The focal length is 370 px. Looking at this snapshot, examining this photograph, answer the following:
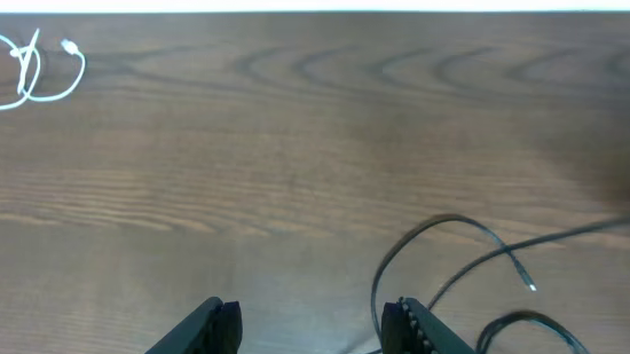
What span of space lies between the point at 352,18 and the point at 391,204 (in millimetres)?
294

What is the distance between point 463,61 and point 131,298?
1.835ft

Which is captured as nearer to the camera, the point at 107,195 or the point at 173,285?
the point at 173,285

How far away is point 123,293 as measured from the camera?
0.474 m

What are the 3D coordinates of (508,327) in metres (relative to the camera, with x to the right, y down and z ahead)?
(0.228, 0.178, 0.434)

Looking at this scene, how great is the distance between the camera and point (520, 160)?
492 millimetres

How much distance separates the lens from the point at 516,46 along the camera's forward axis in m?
0.542

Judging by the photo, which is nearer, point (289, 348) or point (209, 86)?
point (289, 348)

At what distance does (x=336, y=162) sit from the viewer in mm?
508

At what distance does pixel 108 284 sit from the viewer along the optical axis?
47.8 cm

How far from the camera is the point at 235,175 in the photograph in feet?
1.678

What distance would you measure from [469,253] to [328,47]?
35.1 cm

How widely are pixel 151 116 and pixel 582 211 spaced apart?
0.599 m

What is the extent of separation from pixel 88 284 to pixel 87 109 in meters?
0.260

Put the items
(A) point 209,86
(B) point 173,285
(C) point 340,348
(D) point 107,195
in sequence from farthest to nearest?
(A) point 209,86 > (D) point 107,195 > (B) point 173,285 > (C) point 340,348

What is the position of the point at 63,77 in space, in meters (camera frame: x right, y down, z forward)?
(-0.393, -0.156, 0.578)

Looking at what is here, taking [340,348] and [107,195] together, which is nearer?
[340,348]

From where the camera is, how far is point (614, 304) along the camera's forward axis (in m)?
0.434

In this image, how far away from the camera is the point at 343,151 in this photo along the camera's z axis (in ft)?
1.679

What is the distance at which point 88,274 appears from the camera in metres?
0.484

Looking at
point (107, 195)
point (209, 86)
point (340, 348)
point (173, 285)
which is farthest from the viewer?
point (209, 86)

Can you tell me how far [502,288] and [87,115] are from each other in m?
0.622

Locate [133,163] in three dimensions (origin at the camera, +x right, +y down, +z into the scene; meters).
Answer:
(-0.259, -0.019, 0.527)
